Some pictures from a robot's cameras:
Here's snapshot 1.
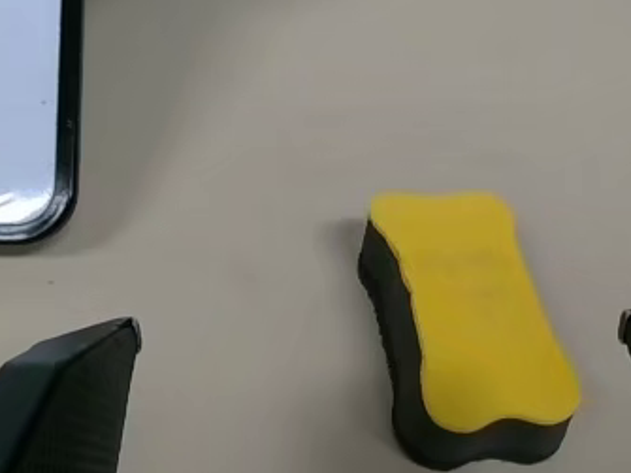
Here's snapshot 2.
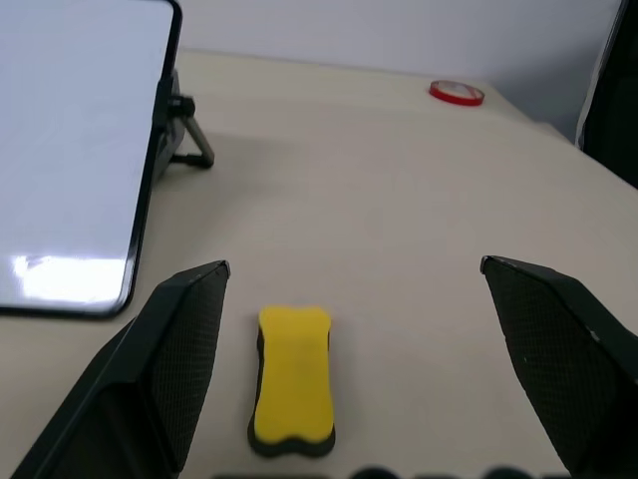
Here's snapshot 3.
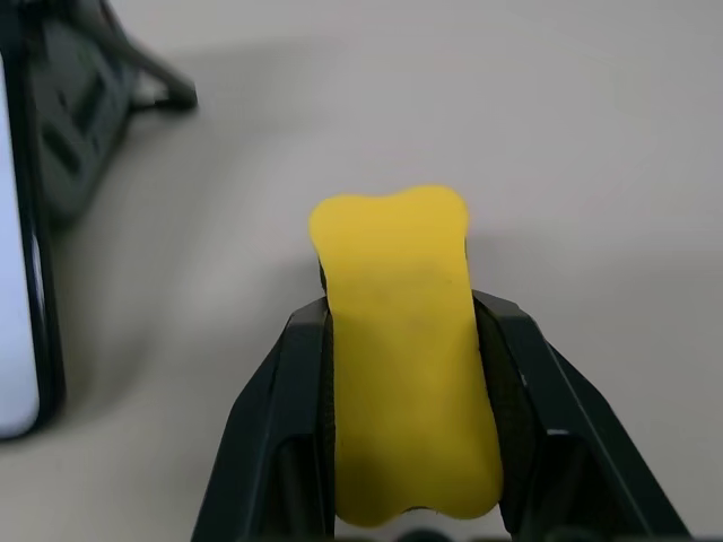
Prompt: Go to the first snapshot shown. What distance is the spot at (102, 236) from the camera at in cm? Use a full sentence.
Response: From the lens, the spot at (102, 236) is about 18.9 cm away.

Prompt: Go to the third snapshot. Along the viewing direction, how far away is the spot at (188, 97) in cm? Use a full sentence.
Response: From the lens, the spot at (188, 97) is about 19.9 cm away.

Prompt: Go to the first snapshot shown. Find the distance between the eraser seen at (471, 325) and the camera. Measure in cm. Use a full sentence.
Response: The camera sees the eraser seen at (471, 325) at a depth of 16.1 cm.

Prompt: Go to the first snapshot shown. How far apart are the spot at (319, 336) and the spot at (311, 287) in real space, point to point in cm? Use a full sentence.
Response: The 3D distance between the spot at (319, 336) and the spot at (311, 287) comes to 1.5 cm.

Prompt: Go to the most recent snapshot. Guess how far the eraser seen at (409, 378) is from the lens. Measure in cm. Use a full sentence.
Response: The estimated depth of the eraser seen at (409, 378) from the camera is 8.2 cm.

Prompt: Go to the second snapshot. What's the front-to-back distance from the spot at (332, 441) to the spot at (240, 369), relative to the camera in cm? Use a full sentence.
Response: The distance from the camera to the spot at (240, 369) minus the distance to the spot at (332, 441) comes out to 3.3 cm.

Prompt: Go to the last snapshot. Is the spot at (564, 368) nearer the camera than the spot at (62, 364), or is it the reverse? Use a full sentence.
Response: The spot at (564, 368) and the spot at (62, 364) differ in depth, and the closer of them is the spot at (564, 368).

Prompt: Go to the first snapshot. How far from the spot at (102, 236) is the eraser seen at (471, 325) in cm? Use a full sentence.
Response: The actual distance between the eraser seen at (471, 325) and the spot at (102, 236) is close to 9.4 cm.

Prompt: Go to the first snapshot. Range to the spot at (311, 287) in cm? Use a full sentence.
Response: The spot at (311, 287) has a depth from the camera of 18.9 cm.

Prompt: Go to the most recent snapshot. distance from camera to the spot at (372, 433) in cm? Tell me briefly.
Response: The spot at (372, 433) is at a depth of 7.8 cm.

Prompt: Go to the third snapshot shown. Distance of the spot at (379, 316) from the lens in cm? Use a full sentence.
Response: From the look of it, the spot at (379, 316) is 8.9 cm from the camera.

